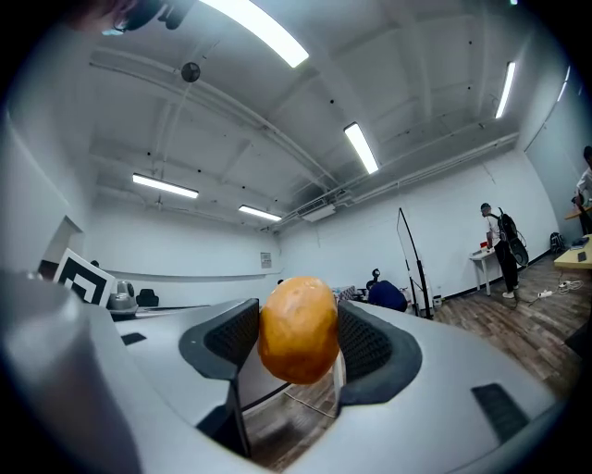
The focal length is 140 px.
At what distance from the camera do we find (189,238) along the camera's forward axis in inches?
126.46

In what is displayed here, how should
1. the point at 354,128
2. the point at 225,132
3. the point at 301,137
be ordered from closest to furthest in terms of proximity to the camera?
the point at 354,128, the point at 225,132, the point at 301,137

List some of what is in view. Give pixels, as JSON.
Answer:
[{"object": "round orange food", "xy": [298, 328]}]

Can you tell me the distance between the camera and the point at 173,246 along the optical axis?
284.2 cm

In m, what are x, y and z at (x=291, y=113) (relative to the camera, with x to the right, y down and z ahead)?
(-0.084, -1.965, 1.950)

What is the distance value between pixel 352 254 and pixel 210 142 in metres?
4.190

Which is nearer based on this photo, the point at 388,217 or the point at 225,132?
the point at 225,132

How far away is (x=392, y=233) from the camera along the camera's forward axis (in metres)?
3.116

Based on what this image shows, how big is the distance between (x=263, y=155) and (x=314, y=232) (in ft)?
9.488

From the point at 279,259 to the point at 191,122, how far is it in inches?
193.42

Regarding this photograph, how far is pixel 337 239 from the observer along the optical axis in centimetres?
409.2

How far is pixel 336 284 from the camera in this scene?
12.751 feet

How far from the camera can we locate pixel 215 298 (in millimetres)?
3269

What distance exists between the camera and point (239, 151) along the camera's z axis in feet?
7.796

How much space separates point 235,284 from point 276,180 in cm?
318.5

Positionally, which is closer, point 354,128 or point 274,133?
point 354,128

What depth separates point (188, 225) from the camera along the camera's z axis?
3277mm

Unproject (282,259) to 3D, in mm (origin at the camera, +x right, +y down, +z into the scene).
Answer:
(-554, 1134, 5364)
